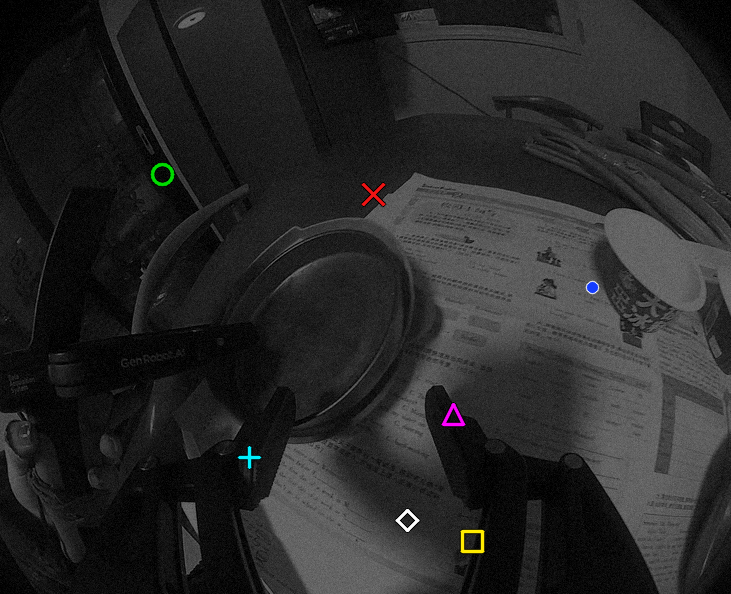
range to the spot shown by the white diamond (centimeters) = 12.0
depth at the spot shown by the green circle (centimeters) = 111.9
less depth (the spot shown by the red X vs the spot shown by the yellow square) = spot shown by the yellow square
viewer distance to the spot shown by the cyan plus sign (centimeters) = 7.0
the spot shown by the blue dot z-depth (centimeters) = 17.2
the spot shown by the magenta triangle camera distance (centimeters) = 9.0
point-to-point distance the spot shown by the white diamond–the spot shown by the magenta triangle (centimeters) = 8.1
